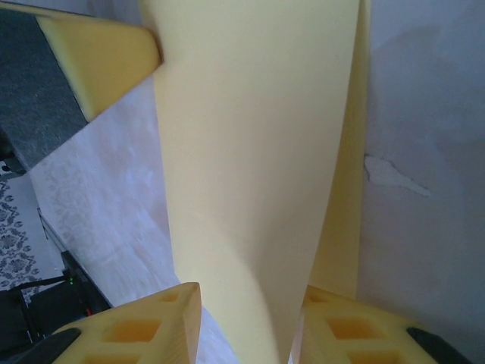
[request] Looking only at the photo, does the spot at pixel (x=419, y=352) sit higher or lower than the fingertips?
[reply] The spot at pixel (x=419, y=352) is lower in the photo.
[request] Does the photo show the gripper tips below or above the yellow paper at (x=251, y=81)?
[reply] The gripper tips appear below the yellow paper at (x=251, y=81) in the photo.
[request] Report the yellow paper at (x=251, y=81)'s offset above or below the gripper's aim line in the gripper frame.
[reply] Go 0.061 metres up.
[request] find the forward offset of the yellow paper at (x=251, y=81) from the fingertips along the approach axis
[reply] 0.028 metres from the fingertips.
